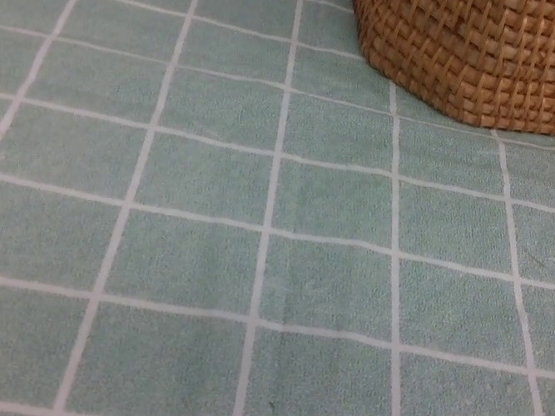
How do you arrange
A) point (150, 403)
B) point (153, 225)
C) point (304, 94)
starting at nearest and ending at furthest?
point (150, 403) < point (153, 225) < point (304, 94)

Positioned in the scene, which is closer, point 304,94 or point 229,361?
point 229,361

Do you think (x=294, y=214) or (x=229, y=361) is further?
(x=294, y=214)

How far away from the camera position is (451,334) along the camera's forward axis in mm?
244

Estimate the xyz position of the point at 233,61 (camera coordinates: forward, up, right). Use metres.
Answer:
(0.323, 0.062, -0.018)

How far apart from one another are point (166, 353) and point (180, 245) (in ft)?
0.134

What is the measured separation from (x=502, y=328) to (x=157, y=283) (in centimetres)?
11.5

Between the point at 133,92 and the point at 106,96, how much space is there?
10 millimetres

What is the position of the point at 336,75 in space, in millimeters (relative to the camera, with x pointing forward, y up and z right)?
(331, 59, 26)

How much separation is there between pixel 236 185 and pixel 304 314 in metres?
0.058

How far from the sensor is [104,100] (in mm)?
289

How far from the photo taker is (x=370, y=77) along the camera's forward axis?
33.6 cm

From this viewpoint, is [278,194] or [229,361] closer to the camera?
[229,361]

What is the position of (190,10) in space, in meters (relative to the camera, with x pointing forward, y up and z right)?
(0.342, 0.088, -0.038)

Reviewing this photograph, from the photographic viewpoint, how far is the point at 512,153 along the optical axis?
316 mm

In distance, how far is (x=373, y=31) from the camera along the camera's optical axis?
335 millimetres

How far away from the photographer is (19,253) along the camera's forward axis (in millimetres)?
234

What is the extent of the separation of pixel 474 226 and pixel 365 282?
0.057 m

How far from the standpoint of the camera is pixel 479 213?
28.8 cm

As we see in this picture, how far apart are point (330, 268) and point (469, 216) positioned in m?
0.067

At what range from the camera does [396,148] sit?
30.4 centimetres

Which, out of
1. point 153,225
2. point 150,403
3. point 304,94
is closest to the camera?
point 150,403

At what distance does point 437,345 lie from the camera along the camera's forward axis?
24.0 cm
